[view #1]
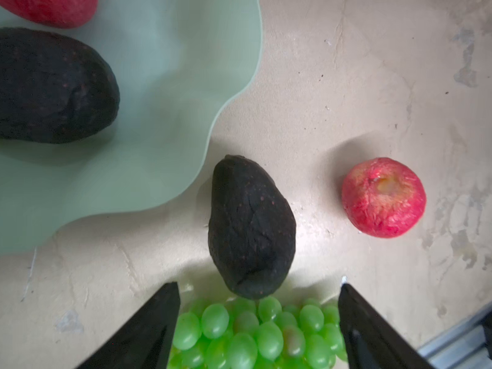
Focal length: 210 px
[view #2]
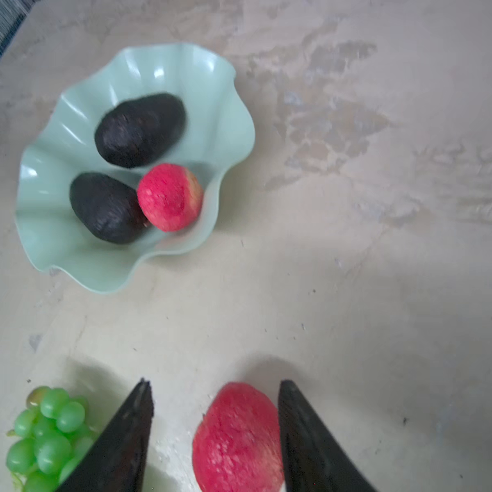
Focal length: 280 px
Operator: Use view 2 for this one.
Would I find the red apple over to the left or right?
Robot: left
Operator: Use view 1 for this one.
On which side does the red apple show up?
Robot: right
